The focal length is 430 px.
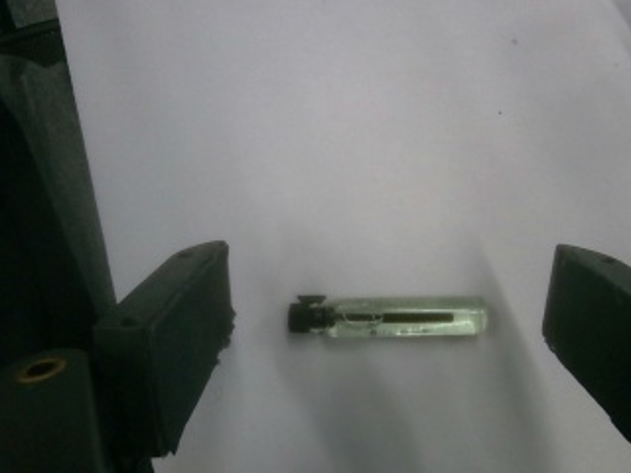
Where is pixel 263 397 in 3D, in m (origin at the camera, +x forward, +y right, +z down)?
(0.115, -0.014, 0.043)

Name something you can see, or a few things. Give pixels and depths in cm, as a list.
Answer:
- small vial (387, 318): 11.3 cm

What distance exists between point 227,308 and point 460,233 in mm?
69

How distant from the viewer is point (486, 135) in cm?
12.8

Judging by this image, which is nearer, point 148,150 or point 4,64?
point 148,150

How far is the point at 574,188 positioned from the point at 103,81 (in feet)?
0.501

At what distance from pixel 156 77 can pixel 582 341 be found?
0.142m

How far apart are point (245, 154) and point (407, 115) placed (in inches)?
2.04

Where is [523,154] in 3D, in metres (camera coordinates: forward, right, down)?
(0.125, 0.063, -0.025)

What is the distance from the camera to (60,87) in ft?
0.693

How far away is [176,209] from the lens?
132mm

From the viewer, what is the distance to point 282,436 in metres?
0.112

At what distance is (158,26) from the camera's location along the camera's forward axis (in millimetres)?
150

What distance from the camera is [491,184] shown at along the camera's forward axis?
0.406 ft

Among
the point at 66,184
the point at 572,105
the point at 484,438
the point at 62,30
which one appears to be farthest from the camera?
the point at 66,184

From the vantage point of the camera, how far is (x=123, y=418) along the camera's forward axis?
0.213 feet

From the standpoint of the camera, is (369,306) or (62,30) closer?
(369,306)

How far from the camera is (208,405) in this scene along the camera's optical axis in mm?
117
